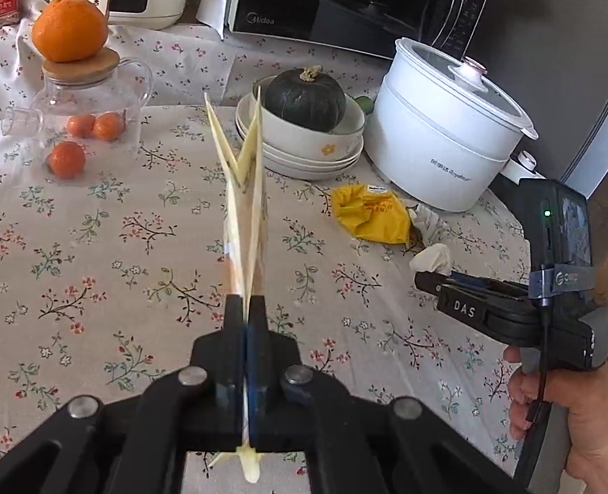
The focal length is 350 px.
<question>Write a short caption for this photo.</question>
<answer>Robot grippers at a kitchen table</answer>
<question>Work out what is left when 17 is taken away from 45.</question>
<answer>28</answer>
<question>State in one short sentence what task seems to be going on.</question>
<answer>Someone seems to be using hand-held grippers to pick up items from the table, perhaps to tidy it.</answer>
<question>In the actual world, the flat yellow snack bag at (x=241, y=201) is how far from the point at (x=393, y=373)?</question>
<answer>Around 24.5 cm.</answer>
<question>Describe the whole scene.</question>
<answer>A black gripper in the foreground holds a long, pale, leafy item above a table covered with a floral cloth. On the table are a glass teapot with an orange fruit on its lid, a dark green squash in a bowl on stacked dishes, a white electric pot and a crumpled yellow wrapper. At the right, a hand holds another black gripper labelled DAS near a small white object, and a microwave stands at the back.</answer>
